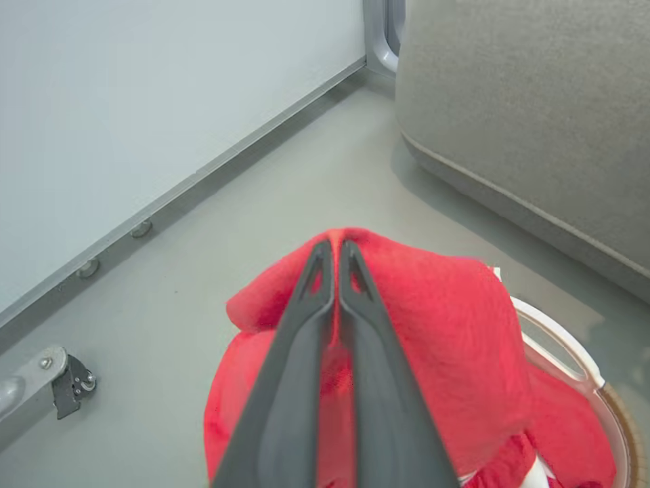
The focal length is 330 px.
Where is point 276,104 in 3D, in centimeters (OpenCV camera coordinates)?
(-8.6, -25.5, 58.8)

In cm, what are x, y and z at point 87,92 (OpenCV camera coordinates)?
(-28.3, -18.1, 38.0)

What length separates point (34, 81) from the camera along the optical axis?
339mm

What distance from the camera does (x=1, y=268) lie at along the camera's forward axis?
0.421m

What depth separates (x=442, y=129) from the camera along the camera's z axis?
41.0cm

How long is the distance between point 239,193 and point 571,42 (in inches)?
20.44

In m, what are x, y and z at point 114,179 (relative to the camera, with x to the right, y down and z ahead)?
(-0.299, -0.093, 0.464)

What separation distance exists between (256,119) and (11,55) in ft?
1.095

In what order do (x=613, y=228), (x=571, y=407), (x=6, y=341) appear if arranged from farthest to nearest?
1. (x=6, y=341)
2. (x=613, y=228)
3. (x=571, y=407)

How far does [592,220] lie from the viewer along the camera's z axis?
34.0 centimetres

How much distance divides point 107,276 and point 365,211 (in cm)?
45.6

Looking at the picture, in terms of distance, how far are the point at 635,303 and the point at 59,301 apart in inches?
34.15

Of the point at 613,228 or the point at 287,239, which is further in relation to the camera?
the point at 287,239

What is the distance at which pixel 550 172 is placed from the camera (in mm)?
338

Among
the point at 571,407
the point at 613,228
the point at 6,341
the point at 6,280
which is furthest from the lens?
the point at 6,341

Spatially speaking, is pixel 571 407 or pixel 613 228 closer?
pixel 571 407

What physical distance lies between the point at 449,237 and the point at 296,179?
29.4cm

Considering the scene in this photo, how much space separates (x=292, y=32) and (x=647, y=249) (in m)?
0.558

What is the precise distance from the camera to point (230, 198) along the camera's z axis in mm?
616

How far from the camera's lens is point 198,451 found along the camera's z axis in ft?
1.335

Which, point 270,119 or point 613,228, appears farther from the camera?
point 270,119

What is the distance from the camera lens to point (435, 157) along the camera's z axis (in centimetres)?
44.9

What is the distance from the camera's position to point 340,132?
0.671 m
